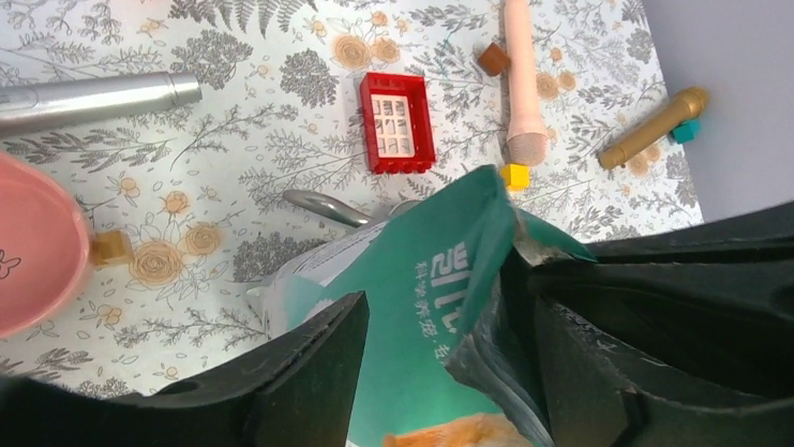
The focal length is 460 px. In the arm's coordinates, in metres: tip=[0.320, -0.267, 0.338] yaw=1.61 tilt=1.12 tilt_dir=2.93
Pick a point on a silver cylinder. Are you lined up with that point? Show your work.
Silver cylinder: pixel (51, 105)
Where the gripper would land if lowered vertically: (449, 303)
Offset right in the image ≈ -0.197 m
Offset up in the image ≈ 0.161 m
Image right, in the arm's axes = (cos(yaw), sin(yaw)) = (cos(1.61), sin(1.61)) = (-0.039, 0.999)
Image up, in the arm's axes = (-sin(yaw), cos(yaw)) = (-0.999, -0.039)
Move = offset right * image right + offset up * image up = -0.197 * (-0.039, 0.999) + 0.161 * (-0.999, -0.039) = (-0.153, -0.203) m
New position = tip + move = (0.320, -0.267) + (-0.153, -0.203) = (0.167, -0.470) m
Length of the move = sqrt((-0.153)^2 + (-0.203)^2) = 0.254 m
Lined up (within 0.02 m)? 0.254 >= 0.02, so no
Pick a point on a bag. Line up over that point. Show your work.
Bag: pixel (436, 443)
Where the gripper would land if lowered vertically: (449, 303)
Offset right in the image ≈ 0.021 m (measured in the arm's xy plane; from this camera angle, the point appears left of the landing spot)
Offset up in the image ≈ -0.056 m
Image right, in the arm's axes = (cos(yaw), sin(yaw)) = (cos(1.61), sin(1.61)) = (-0.039, 0.999)
Image up, in the arm's axes = (-sin(yaw), cos(yaw)) = (-0.999, -0.039)
Move = offset right * image right + offset up * image up = 0.021 * (-0.039, 0.999) + (-0.056) * (-0.999, -0.039) = (0.055, 0.023) m
New position = tip + move = (0.320, -0.267) + (0.055, 0.023) = (0.375, -0.244) m
Length of the move = sqrt(0.055^2 + 0.023^2) = 0.060 m
Lined up before the move (within 0.02 m)? 0.060 >= 0.02, so no
